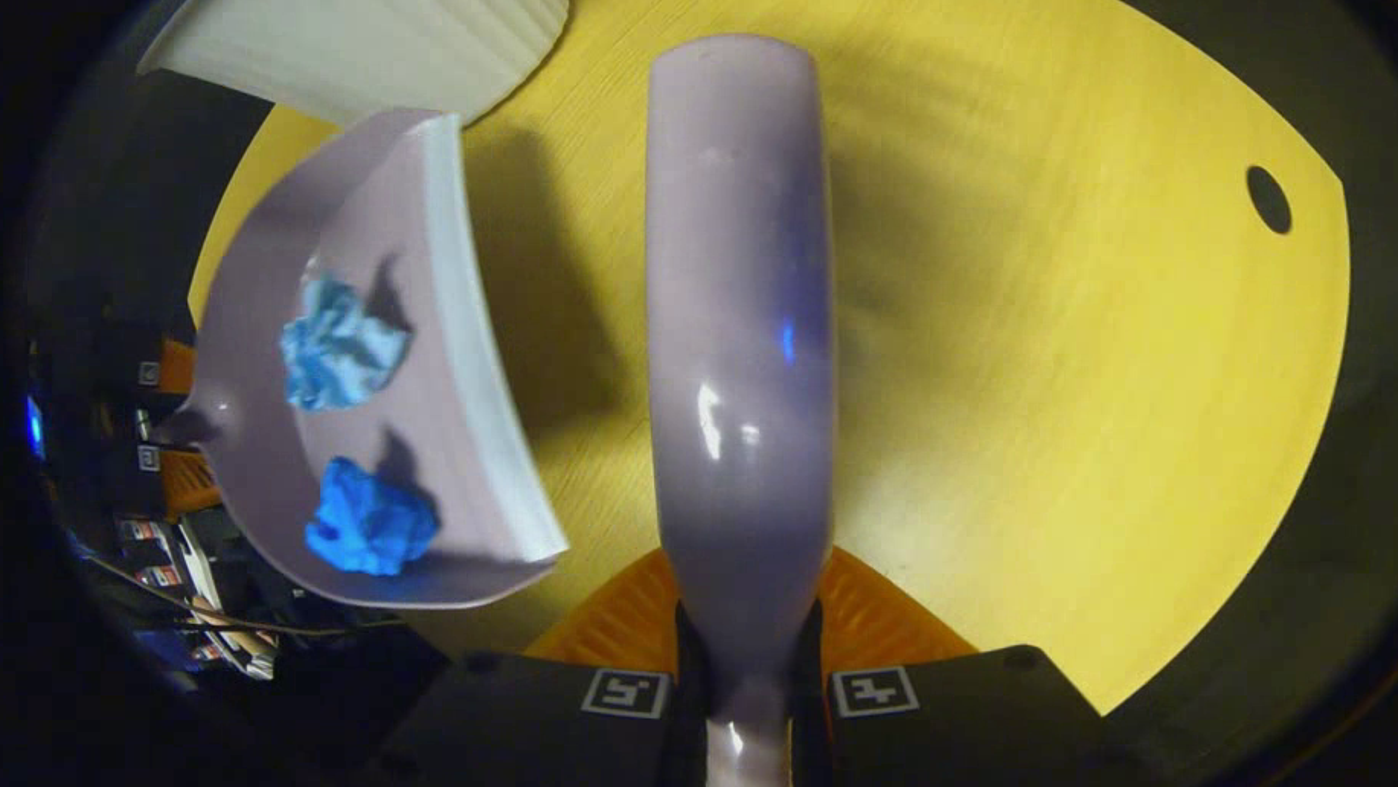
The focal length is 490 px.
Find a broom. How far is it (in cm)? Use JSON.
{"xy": [740, 342], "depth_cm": 8.7}
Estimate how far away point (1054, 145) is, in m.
0.179
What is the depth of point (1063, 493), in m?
0.187
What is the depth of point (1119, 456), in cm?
18.2
